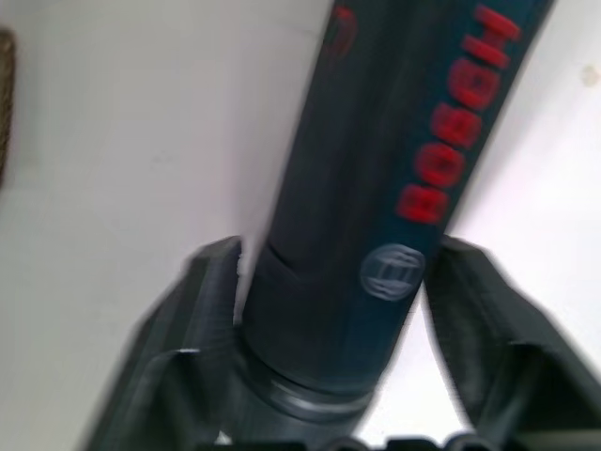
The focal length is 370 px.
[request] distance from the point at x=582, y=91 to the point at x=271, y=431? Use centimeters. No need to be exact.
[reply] around 11 centimeters
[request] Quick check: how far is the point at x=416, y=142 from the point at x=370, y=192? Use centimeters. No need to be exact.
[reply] around 1 centimeter
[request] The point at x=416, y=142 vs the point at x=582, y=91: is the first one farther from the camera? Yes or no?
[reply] no
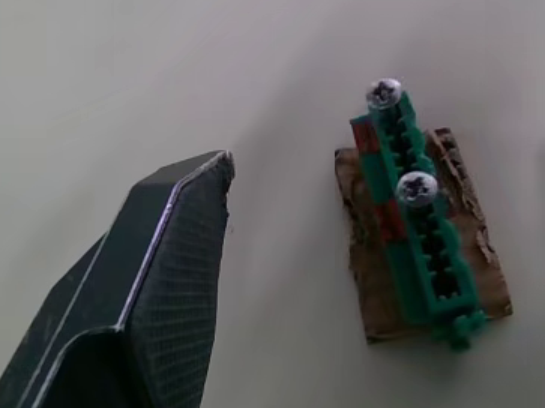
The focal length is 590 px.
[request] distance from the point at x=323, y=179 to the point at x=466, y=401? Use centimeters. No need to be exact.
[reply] around 5 centimeters
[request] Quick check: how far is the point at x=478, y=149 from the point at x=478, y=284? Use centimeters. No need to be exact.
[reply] around 3 centimeters
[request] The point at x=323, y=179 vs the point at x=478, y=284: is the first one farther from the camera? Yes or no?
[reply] yes
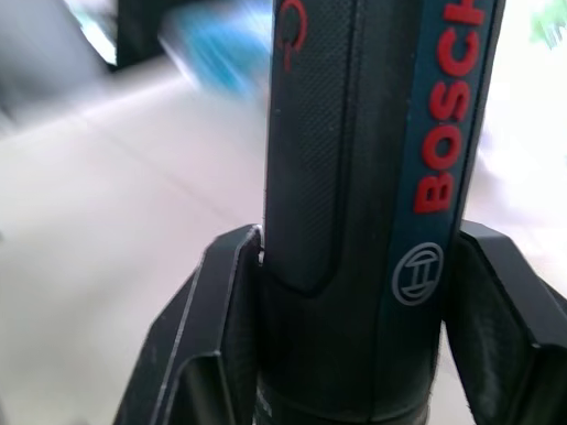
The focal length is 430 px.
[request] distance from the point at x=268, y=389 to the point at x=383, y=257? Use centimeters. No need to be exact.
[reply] around 4 centimeters
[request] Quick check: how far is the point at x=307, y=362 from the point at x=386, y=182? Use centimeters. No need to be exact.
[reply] around 3 centimeters
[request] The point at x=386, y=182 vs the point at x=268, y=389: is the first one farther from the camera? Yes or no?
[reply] no
